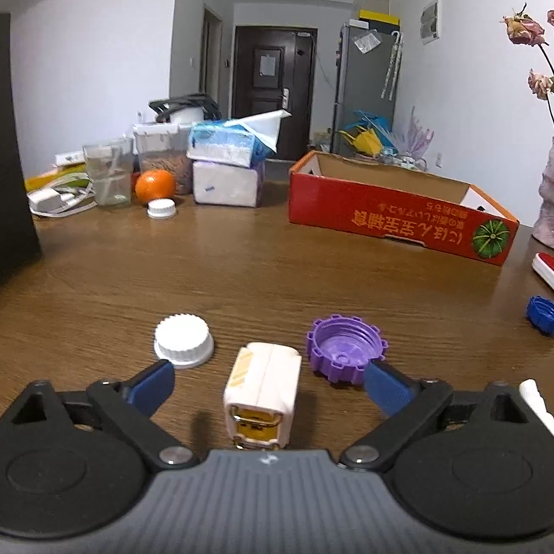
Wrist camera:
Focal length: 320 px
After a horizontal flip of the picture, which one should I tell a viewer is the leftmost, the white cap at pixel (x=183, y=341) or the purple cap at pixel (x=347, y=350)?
The purple cap.
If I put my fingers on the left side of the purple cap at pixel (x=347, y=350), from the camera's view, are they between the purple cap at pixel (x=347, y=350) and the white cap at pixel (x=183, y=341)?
Yes.
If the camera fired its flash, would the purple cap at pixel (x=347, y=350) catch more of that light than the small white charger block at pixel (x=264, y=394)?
No.
